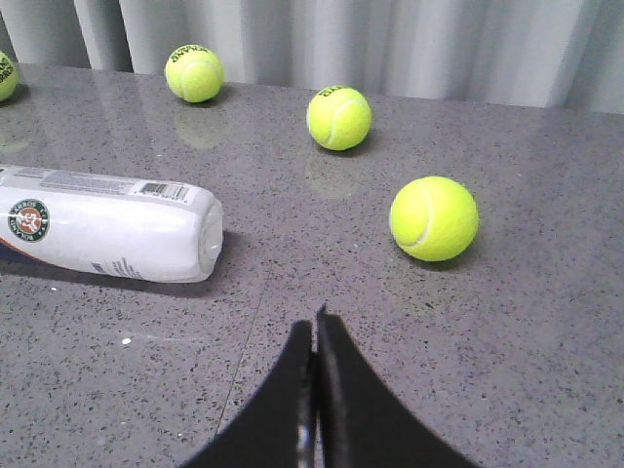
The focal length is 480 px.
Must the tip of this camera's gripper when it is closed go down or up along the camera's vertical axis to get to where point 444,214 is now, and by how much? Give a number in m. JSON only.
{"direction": "up", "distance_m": 0.038}

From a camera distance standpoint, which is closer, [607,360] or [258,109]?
[607,360]

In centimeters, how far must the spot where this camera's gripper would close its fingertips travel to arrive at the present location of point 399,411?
4.3

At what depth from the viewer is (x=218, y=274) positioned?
37.2cm

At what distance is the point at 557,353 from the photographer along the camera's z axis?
32.3 centimetres

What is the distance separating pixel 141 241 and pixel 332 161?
0.798 ft

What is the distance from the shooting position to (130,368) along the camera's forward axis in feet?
1.006

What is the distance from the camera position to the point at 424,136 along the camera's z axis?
553mm

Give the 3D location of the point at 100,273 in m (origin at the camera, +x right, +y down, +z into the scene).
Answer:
(-0.148, 0.036, 0.343)

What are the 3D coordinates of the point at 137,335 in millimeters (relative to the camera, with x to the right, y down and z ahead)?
(-116, 76, 326)

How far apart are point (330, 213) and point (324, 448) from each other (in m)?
0.345

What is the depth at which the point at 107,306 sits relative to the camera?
346 mm

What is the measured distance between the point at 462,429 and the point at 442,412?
0.046ft

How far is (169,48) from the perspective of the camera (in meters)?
0.654

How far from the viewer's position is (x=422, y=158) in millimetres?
515

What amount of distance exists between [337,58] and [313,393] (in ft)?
1.948

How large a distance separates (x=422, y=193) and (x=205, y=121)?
309 millimetres

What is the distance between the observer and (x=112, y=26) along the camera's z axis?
0.651 metres

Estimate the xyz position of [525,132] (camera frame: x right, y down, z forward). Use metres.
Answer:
(0.252, -0.106, 0.565)

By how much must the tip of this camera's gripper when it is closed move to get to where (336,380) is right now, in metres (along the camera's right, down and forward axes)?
(0.002, -0.004, -0.032)

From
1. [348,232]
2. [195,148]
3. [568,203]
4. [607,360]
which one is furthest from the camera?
[195,148]

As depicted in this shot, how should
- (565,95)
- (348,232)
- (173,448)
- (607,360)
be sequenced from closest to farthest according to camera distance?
(173,448), (607,360), (348,232), (565,95)

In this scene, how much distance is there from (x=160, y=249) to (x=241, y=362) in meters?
0.092

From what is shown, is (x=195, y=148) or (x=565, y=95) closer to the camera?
(x=195, y=148)

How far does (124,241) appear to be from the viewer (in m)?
0.322

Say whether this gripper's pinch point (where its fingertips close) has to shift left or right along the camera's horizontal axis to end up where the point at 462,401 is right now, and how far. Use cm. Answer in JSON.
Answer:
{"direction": "right", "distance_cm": 9.0}

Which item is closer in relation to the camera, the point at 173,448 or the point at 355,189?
the point at 173,448
